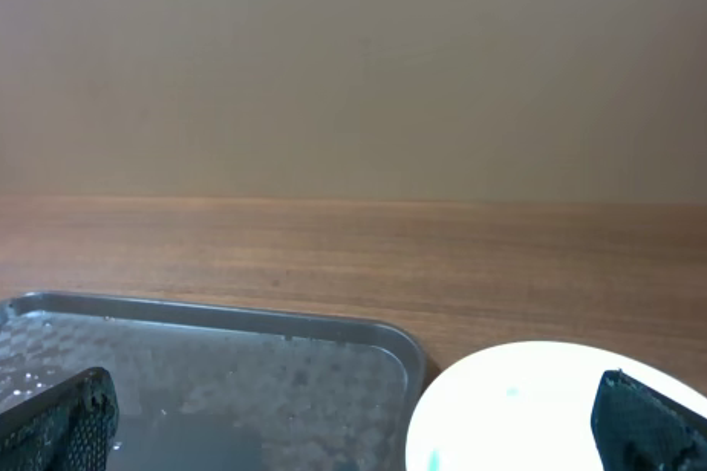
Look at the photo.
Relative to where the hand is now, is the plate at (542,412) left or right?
right

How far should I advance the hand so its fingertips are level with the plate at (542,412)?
158 millimetres

